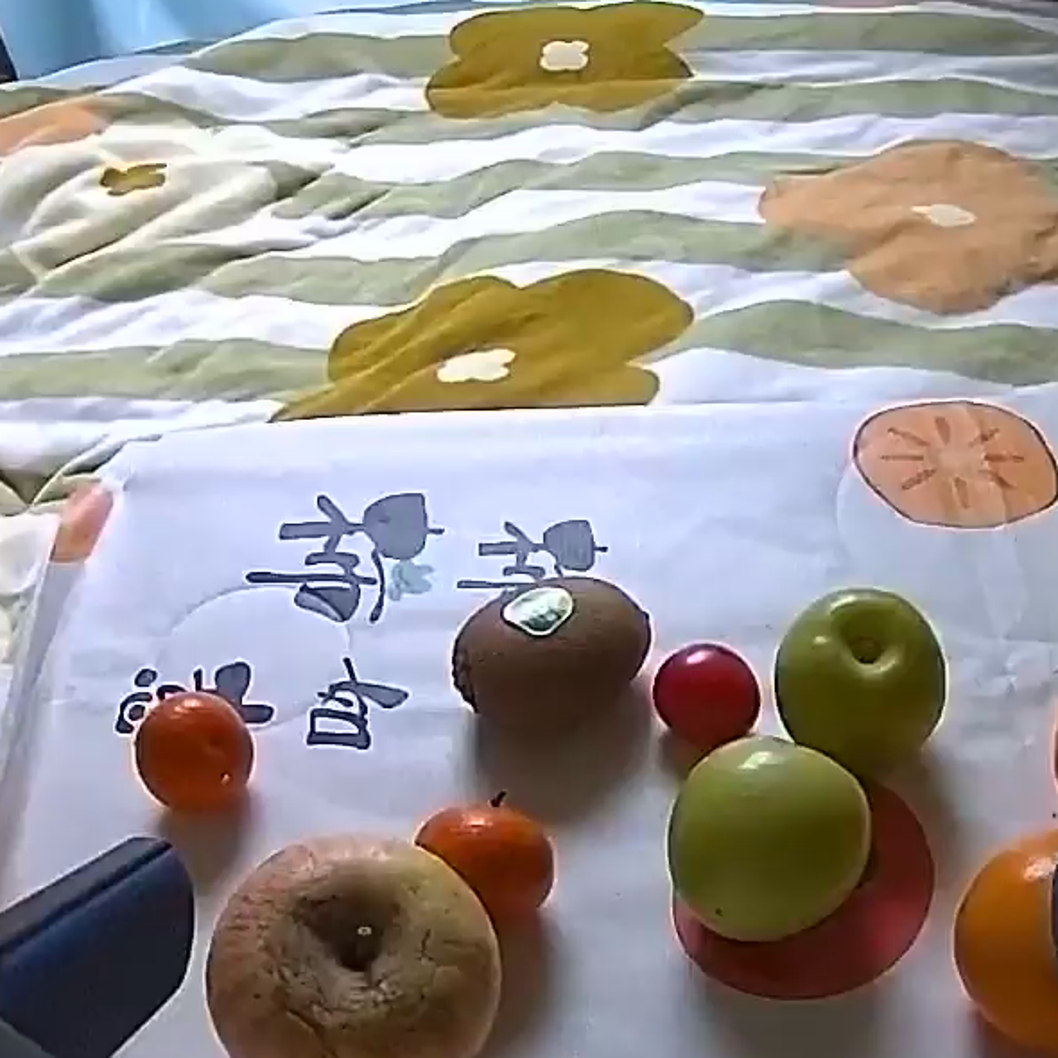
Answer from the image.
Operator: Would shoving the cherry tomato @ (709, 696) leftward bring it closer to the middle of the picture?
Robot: yes
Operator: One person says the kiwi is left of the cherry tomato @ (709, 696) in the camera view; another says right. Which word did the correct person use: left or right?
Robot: left
